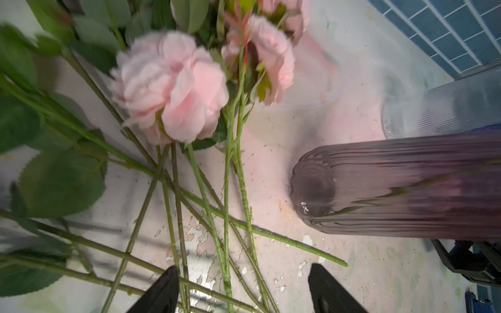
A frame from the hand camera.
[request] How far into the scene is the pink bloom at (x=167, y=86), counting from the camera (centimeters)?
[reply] Somewhere near 10.4cm.
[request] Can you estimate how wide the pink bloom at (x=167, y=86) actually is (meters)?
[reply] Approximately 0.070m.
